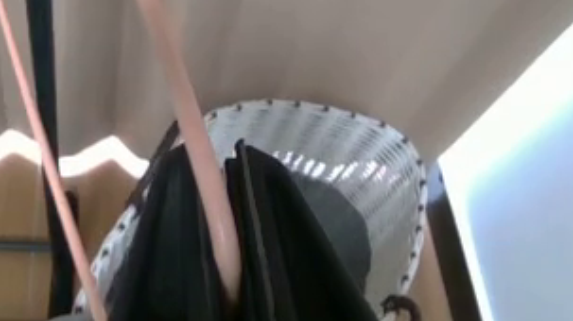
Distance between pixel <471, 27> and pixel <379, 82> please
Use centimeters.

20.4 centimeters or so.

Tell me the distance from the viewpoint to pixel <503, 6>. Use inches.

It's 40.2 inches away.

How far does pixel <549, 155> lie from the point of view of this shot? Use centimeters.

Estimated at 100.9 centimeters.

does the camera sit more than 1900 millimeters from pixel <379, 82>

No.

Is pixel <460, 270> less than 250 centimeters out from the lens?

Yes.

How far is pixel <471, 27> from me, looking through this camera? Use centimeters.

That's 106.6 centimeters.

